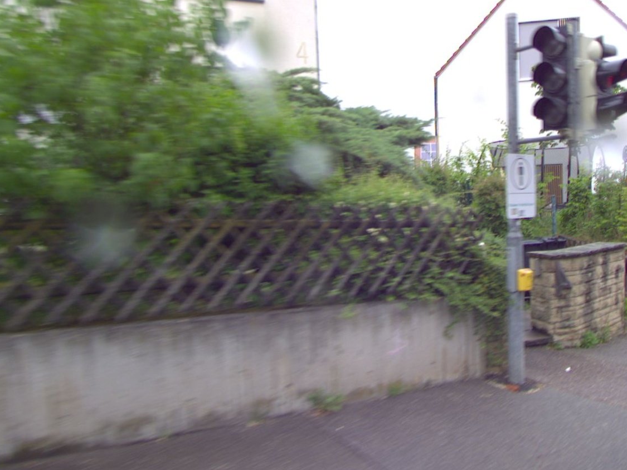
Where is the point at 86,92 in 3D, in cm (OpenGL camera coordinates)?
(-148, 90, -388)

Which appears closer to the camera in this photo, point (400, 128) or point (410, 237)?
point (410, 237)

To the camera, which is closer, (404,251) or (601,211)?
(404,251)

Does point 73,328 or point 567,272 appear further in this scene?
point 567,272

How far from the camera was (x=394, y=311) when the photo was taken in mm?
4743

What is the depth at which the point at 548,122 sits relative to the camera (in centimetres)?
453

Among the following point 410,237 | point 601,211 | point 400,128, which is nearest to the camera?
point 410,237

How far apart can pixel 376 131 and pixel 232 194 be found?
4.28 metres

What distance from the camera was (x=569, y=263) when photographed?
681cm

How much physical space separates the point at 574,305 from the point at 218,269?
15.6 feet

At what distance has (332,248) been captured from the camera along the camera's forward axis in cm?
514

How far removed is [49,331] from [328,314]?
1893 millimetres

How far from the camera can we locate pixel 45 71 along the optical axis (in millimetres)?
3661

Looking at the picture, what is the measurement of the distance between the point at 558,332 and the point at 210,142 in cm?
498

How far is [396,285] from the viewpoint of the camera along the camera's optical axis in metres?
4.82

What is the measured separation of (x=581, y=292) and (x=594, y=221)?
4.71 meters

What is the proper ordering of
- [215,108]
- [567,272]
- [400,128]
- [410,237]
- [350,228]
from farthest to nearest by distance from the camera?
[400,128] > [567,272] > [215,108] > [410,237] > [350,228]

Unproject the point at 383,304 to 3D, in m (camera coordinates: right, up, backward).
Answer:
(0.61, -0.58, -4.71)

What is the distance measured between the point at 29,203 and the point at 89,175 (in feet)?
1.94

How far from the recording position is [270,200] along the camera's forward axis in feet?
15.6

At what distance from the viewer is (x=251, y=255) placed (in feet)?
13.7

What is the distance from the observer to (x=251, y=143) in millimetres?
4847

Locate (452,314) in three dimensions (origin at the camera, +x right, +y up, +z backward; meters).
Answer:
(1.31, -0.72, -5.10)
